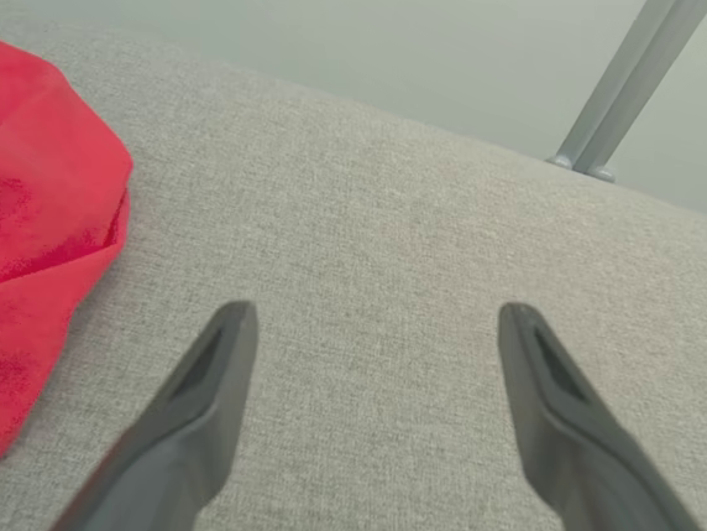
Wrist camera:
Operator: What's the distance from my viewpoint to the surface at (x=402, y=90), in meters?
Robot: 0.715
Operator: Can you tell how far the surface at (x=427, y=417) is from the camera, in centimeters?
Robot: 21.2
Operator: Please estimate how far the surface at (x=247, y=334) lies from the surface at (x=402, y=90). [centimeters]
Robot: 65.8
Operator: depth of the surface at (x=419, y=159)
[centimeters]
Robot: 36.1
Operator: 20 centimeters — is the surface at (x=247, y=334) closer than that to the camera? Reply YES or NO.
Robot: YES
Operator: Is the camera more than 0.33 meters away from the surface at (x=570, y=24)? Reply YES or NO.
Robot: YES
